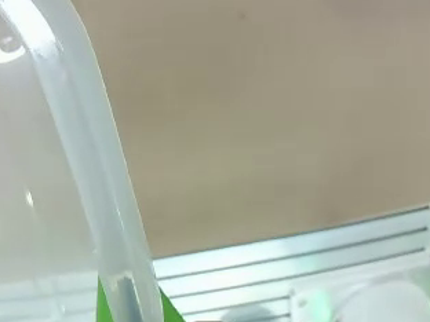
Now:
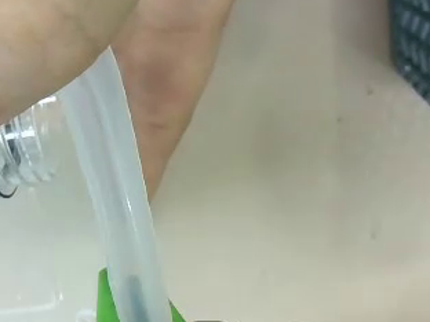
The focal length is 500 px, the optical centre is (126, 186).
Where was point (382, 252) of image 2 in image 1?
out of view
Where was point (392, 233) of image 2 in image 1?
out of view
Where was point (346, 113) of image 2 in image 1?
out of view
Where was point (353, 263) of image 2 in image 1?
[352, 7]
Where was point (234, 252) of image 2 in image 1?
out of view
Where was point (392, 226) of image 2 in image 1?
out of view
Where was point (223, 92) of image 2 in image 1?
out of view
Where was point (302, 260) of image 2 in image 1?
out of view
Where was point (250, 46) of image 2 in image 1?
out of view
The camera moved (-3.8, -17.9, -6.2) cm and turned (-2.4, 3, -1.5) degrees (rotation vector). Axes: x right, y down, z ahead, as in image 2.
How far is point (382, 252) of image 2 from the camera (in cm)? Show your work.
In image 1: out of view, so can't triangulate
Estimated depth ~ 33.9 cm
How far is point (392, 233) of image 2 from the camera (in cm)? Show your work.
In image 1: out of view, so can't triangulate
Estimated depth ~ 33.0 cm
